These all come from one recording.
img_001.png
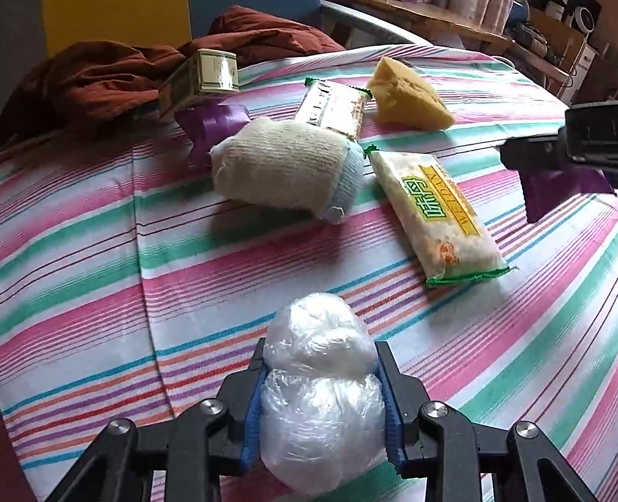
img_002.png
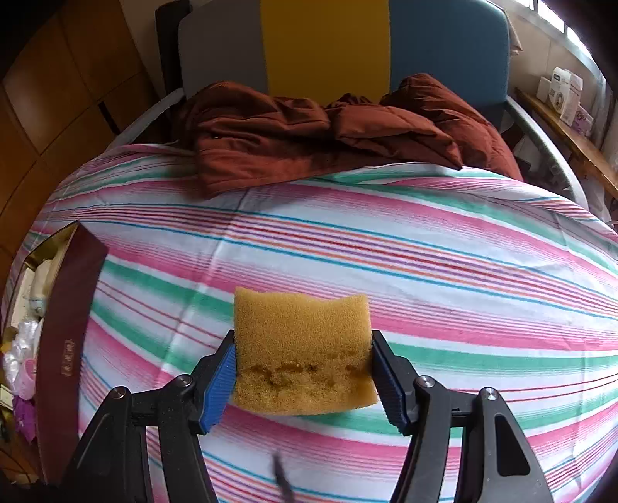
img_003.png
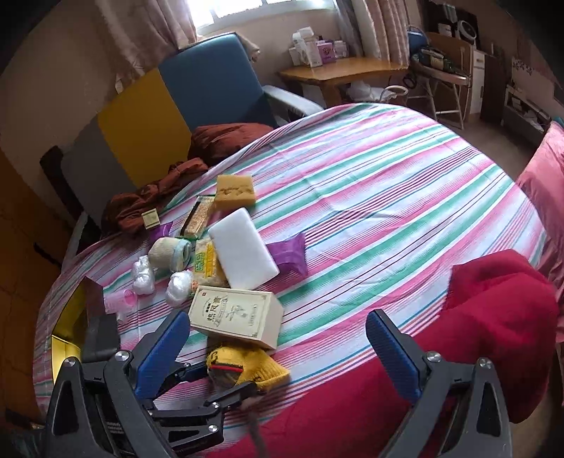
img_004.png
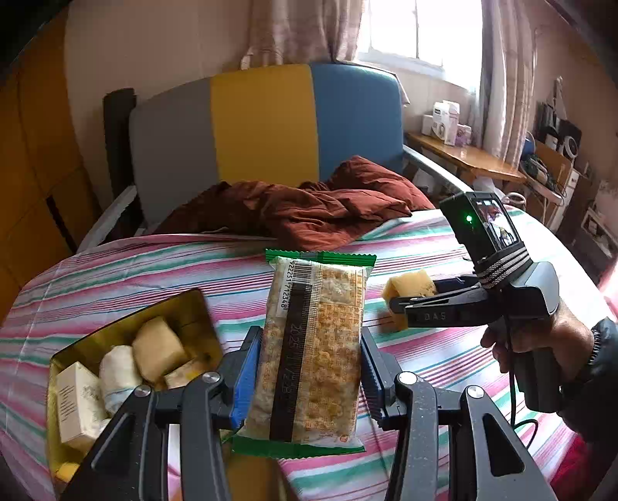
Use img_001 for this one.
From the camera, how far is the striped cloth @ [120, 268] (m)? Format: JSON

{"result_m": 0.143}

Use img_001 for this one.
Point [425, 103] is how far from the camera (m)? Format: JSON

{"result_m": 0.225}

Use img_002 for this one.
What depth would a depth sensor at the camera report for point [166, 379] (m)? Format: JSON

{"result_m": 0.132}

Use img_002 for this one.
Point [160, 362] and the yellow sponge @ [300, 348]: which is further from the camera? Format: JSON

{"result": "point [160, 362]"}

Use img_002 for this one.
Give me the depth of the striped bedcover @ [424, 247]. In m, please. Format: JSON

{"result_m": 0.162}

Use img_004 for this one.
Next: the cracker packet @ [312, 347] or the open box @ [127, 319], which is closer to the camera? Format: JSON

{"result": "cracker packet"}

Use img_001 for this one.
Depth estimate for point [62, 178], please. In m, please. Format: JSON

{"result_m": 0.186}

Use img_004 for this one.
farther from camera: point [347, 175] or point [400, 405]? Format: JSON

{"result": "point [347, 175]"}

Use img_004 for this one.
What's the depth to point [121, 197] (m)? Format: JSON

{"result_m": 0.684}

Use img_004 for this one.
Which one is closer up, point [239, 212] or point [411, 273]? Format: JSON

{"result": "point [411, 273]"}

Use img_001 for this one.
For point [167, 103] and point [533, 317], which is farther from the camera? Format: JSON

{"result": "point [167, 103]"}

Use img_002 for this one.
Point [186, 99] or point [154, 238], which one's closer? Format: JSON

{"result": "point [154, 238]"}

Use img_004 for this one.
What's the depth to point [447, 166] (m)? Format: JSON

{"result_m": 0.868}

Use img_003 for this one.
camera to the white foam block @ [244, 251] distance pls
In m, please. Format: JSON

{"result_m": 0.256}

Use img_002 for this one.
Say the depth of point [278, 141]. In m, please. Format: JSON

{"result_m": 0.193}

